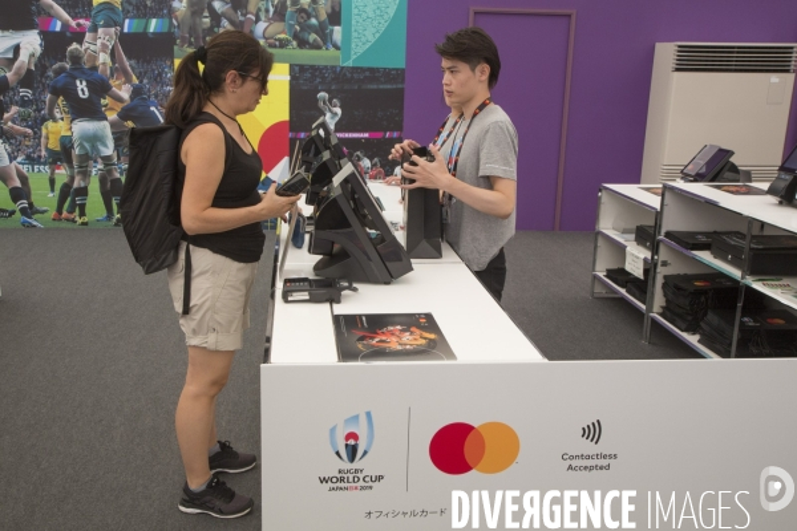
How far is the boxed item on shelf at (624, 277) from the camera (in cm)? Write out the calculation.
Edge pixels: (605, 276), (647, 279)
Real size ≈ 26.0 cm
Apparent size = √((647 - 605)² + (279 - 276)²) = 42 px
Focal length ≈ 790 px
Distance = focal length × real size / apparent size = 790 × 26.0 / 42 = 489.0 cm
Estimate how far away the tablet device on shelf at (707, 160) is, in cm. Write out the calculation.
Edge pixels: (719, 145), (685, 181)
Real size ≈ 27.5 cm
Apparent size = √((719 - 685)² + (181 - 145)²) = 50 px
Distance = focal length × real size / apparent size = 790 × 27.5 / 50 = 434.5 cm
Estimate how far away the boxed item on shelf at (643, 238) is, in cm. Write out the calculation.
Edge pixels: (647, 224), (647, 249)
Real size ≈ 14.3 cm
Apparent size = 249 - 224 = 25 px
Distance = focal length × real size / apparent size = 790 × 14.3 / 25 = 451.9 cm
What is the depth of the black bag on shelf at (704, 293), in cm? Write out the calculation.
Edge pixels: (663, 292), (738, 290)
Real size ≈ 37.8 cm
Apparent size = √((738 - 663)² + (292 - 290)²) = 75 px
Distance = focal length × real size / apparent size = 790 × 37.8 / 75 = 398.2 cm
